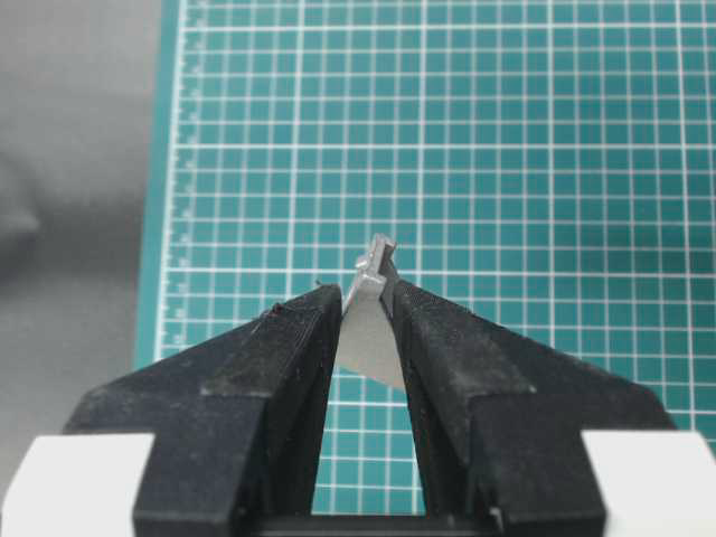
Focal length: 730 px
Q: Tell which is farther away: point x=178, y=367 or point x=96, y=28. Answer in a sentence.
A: In terms of distance to the camera, between point x=178, y=367 and point x=96, y=28 the larger belongs to point x=96, y=28.
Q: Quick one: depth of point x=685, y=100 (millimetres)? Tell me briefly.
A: Point x=685, y=100 sits 272 millimetres from the camera.
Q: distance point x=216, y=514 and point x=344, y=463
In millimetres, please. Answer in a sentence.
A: Measured in 3D, the distance from point x=216, y=514 to point x=344, y=463 is 206 millimetres.
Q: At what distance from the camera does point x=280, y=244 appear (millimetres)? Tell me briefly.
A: Point x=280, y=244 has a depth from the camera of 277 millimetres.
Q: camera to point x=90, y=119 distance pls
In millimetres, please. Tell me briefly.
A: Along the camera's viewing axis, point x=90, y=119 is 292 millimetres out.
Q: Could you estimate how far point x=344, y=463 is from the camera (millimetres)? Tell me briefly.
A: Point x=344, y=463 has a depth from the camera of 265 millimetres.
